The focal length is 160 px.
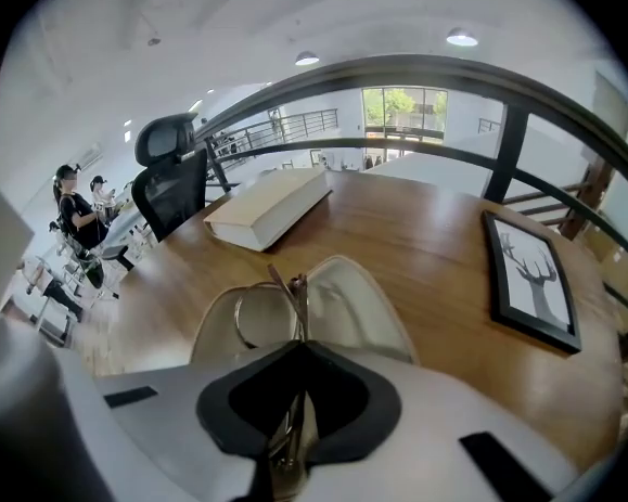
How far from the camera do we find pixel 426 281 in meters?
0.149

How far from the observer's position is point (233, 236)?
0.786ft

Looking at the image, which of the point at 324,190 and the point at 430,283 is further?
the point at 324,190

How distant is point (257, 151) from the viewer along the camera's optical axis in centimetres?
69.3

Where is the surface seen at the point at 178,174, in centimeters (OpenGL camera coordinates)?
(-55.9, 32.8, -53.1)

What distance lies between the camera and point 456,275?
144 millimetres

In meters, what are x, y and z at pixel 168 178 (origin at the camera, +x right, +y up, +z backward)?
(-0.559, 0.291, -0.482)

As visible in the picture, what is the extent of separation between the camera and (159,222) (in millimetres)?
501

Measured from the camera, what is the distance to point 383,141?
41.9 cm

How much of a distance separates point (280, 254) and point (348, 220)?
0.370 ft

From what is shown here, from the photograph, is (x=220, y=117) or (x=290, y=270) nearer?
(x=290, y=270)

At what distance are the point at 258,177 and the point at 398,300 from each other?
1.819 feet

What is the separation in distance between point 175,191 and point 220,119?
0.401 m

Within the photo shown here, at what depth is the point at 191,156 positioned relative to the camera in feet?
1.745

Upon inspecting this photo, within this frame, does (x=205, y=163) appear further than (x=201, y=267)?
Yes

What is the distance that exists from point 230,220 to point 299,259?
0.392ft

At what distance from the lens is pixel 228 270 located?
21.8 cm
